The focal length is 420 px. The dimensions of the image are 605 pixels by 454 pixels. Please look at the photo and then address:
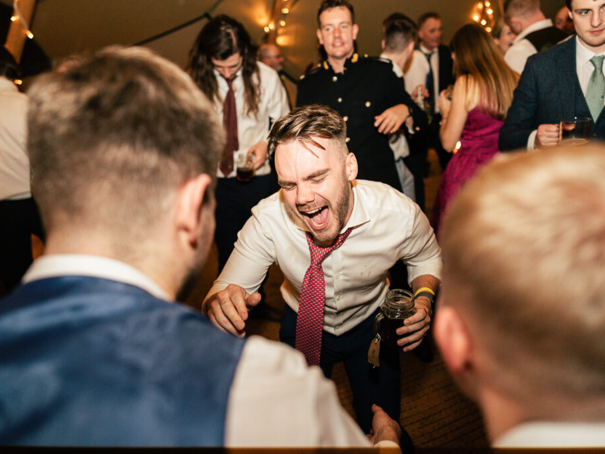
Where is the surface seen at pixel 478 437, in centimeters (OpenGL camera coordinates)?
(89, -106, -210)

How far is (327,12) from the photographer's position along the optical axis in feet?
9.36

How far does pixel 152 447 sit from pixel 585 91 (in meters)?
2.54

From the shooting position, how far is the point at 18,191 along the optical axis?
2819 millimetres

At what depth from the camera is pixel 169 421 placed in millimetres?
552

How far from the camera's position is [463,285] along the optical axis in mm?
574

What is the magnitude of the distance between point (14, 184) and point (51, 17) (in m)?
3.64

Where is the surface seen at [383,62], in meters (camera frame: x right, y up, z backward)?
(0.57, 1.15, -2.93)

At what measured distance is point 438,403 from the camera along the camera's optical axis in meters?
2.35

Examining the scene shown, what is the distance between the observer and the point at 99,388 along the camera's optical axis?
559mm

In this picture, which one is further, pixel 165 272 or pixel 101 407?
pixel 165 272

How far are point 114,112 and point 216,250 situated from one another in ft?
13.4

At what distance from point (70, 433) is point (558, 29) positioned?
4182 mm

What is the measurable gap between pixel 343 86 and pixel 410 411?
2100 millimetres

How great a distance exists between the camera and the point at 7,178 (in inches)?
109

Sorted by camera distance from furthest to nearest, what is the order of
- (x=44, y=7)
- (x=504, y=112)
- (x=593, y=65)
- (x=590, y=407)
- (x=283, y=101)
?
(x=44, y=7), (x=283, y=101), (x=504, y=112), (x=593, y=65), (x=590, y=407)

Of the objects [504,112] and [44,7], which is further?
[44,7]

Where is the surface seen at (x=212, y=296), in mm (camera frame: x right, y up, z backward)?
(-350, -273, -1662)

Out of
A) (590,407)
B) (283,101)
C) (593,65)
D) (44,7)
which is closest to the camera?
(590,407)

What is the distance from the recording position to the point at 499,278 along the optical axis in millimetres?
515

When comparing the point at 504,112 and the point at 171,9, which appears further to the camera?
the point at 171,9

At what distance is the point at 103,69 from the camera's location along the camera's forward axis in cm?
73

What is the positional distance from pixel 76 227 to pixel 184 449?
0.39 metres
